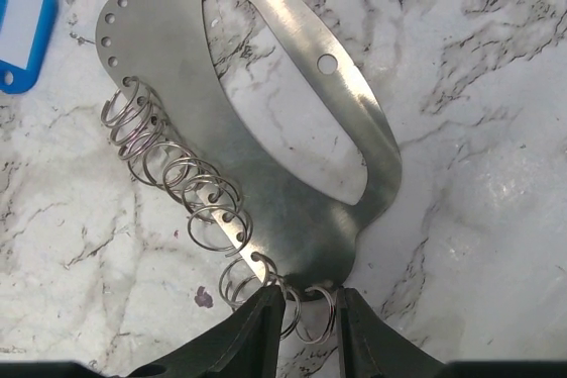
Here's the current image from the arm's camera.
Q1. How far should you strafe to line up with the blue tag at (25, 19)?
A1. To be in line with the blue tag at (25, 19), the fingertips should slide 11.8 cm to the left.

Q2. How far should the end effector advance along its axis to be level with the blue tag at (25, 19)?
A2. The axial distance from the jaws to the blue tag at (25, 19) is 9.5 cm.

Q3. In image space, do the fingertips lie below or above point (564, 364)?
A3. In the 2D image, the fingertips are above point (564, 364).

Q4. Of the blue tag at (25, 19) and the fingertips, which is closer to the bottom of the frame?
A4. The fingertips are closer to the bottom edge than the blue tag at (25, 19).

